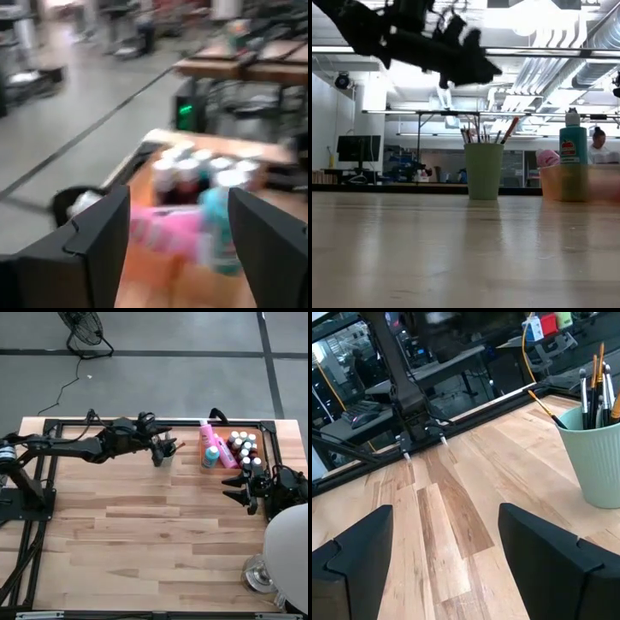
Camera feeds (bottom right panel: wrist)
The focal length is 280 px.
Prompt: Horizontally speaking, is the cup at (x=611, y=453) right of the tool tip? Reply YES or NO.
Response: YES

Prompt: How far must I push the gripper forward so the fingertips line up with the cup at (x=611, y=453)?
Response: Around 16.8cm forward.

